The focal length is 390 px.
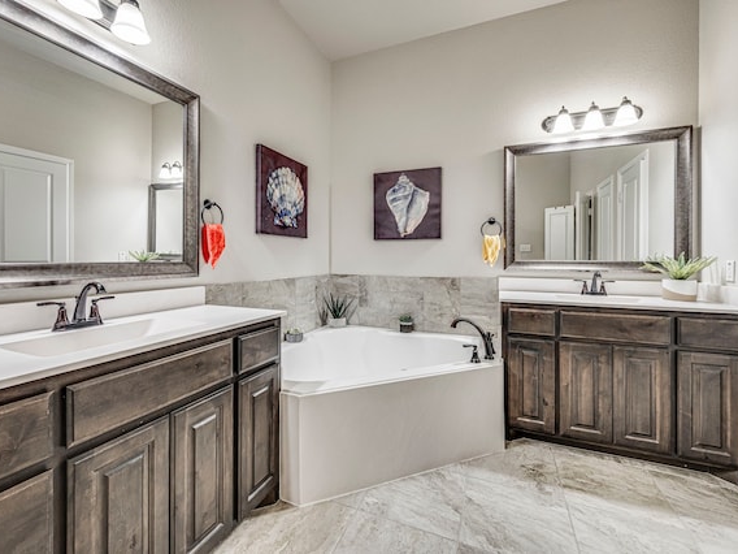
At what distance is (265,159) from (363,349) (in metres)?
1.62

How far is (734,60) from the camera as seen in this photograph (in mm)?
2192

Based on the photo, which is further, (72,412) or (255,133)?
(255,133)

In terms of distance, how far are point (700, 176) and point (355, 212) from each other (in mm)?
2440

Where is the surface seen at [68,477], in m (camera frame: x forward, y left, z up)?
(0.94, 0.75, -0.50)

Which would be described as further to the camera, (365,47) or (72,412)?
(365,47)

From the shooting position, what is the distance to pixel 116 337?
1.50 meters

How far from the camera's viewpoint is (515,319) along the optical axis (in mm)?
2519

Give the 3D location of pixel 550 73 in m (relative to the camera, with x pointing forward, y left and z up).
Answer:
(2.88, -1.33, 1.49)

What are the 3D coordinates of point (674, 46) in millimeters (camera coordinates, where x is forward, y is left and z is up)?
(2616, -2018, 1524)

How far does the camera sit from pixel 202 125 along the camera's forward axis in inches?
82.2

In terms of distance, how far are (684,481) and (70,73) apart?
3.46 m

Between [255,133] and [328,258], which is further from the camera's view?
[328,258]

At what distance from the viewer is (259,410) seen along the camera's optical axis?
170cm

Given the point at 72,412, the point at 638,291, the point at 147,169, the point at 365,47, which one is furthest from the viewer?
the point at 365,47

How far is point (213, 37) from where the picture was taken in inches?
85.2

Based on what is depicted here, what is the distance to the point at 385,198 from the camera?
3.33 metres

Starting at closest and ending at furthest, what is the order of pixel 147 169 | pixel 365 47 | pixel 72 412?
pixel 72 412 → pixel 147 169 → pixel 365 47

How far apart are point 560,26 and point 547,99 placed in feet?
1.70

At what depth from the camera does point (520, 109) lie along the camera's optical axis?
9.70 ft

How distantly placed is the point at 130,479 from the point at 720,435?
273 cm

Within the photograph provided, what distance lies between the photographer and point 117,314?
1.63 metres

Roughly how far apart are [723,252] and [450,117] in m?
2.00
